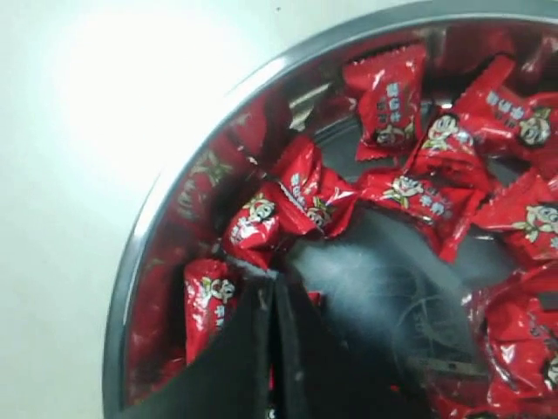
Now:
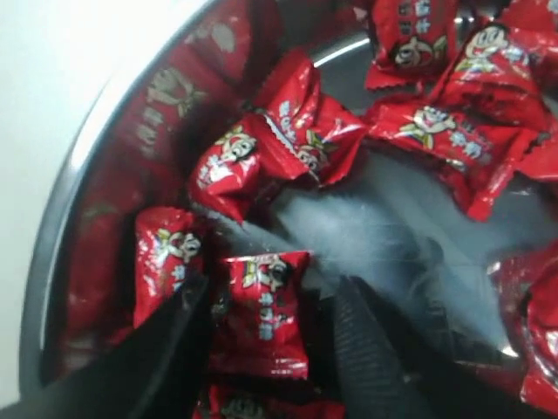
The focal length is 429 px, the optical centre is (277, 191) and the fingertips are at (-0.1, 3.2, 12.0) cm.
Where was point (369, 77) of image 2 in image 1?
[359, 151]
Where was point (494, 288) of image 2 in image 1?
[467, 315]
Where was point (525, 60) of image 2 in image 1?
[470, 141]
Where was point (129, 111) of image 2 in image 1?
[178, 186]
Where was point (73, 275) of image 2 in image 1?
[137, 317]
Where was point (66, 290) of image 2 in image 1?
[132, 329]
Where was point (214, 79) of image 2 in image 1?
[240, 157]
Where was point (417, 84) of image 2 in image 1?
[393, 159]
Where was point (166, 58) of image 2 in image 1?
[207, 146]
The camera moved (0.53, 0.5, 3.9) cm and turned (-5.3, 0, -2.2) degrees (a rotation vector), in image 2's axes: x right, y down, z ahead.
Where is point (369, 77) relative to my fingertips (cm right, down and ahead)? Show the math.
Match in image 1: (359, 151)
Lens distortion: small
With the camera's turn undone = (359, 151) rotated by (5.3, 0, 2.2) degrees = (362, 114)
Shift in y = 114 - 77 = 37 px
Pixels from centre = 114 - 191 = -77 px
Depth = (focal length * move down - pixels from centre * move ahead) / shift = (429 * 0.5 - (-77) * 3.9) / 37 = (214.5 - (-300.3)) / 37 = 514.8 / 37 = 13.9 cm
Right of the camera = (x - centre x) * depth / focal length = (369 - 277) * 13.9 / 429 = 3.0 cm
Down from the camera = (y - centre y) * depth / focal length = (77 - 191) * 13.9 / 429 = -3.7 cm
Offset = (right, down, depth) - fingertips = (3.0, -3.7, 13.9) - (-0.1, 3.2, 12.0) = (3.1, -6.9, 1.9) cm
Between the fingers? no
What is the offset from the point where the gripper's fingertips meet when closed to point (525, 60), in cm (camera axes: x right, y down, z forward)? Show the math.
Match in image 1: (470, 141)
Lens distortion: small
With the camera's turn undone = (470, 141) rotated by (5.3, 0, 2.2) degrees = (475, 108)
Shift in x = 475 - 525 = -50 px
Pixels from centre = 475 - 277 = 198 px
Depth = (focal length * move right - pixels from centre * move ahead) / shift = (429 * 0.53 - 198 * 3.9) / (-50) = (227.37 - 772.2) / (-50) = -544.83 / (-50) = 10.9 cm
Right of the camera = (x - centre x) * depth / focal length = (525 - 277) * 10.9 / 429 = 6.3 cm
Down from the camera = (y - centre y) * depth / focal length = (60 - 191) * 10.9 / 429 = -3.3 cm
Offset = (right, down, depth) - fingertips = (6.3, -3.3, 10.9) - (-0.1, 3.2, 12.0) = (6.4, -6.5, -1.1) cm
Between the fingers? no
